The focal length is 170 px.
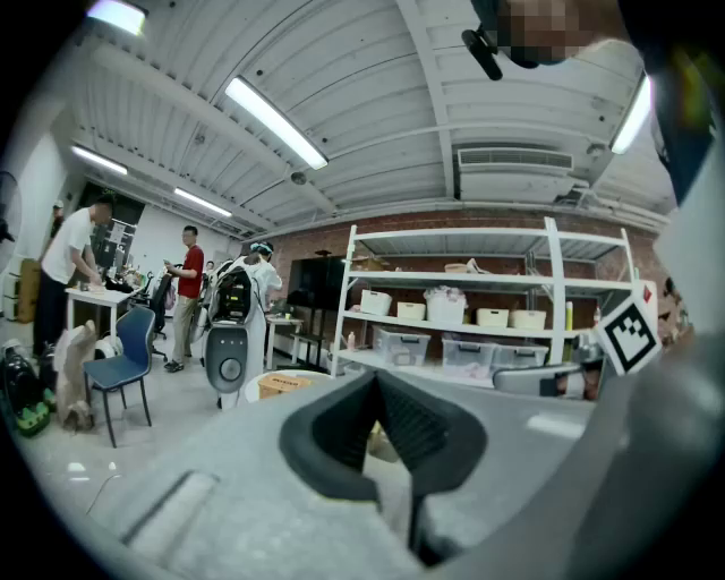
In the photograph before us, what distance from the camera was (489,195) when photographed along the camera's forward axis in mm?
1674

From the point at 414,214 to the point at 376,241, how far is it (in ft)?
2.767

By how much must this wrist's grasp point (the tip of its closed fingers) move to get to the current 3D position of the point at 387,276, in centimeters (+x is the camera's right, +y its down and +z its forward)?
(15.2, -16.7, 148.1)

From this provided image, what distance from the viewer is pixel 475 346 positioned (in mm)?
1161

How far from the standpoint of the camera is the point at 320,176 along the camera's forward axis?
2165 millimetres

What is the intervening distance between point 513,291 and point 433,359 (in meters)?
1.165

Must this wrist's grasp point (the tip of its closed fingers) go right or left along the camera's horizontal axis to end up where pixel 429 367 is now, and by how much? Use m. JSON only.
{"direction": "right", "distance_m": 0.518}

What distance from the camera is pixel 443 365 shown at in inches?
50.33

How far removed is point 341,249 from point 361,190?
983mm

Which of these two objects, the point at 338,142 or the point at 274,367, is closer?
the point at 338,142

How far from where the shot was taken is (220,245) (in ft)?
12.479

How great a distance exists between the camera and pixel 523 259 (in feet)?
5.057

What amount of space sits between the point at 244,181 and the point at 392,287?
2.972m

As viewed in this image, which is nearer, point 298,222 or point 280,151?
point 280,151

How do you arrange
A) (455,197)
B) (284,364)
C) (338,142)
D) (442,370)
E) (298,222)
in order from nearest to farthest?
(442,370) < (338,142) < (455,197) < (284,364) < (298,222)

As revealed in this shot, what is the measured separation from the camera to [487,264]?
1731 millimetres

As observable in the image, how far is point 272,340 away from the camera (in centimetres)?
214.6

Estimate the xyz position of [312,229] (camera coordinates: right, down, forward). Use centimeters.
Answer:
(-111.2, -113.4, 305.8)

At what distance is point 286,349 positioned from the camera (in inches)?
108.36

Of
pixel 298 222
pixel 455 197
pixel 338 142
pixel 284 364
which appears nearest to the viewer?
pixel 338 142

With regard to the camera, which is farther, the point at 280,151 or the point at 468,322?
the point at 280,151

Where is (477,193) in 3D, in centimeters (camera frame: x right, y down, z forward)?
(126.8, -114.6, 169.8)

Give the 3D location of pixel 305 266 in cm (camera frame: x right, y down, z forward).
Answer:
(-92.3, -31.6, 231.5)

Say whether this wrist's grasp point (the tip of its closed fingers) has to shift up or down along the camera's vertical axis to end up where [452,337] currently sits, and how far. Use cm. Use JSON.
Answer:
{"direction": "down", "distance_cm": 45.8}

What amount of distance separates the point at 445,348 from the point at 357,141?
89.13 inches

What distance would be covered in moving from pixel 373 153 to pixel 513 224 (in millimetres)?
1907

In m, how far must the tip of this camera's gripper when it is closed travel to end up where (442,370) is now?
1.491
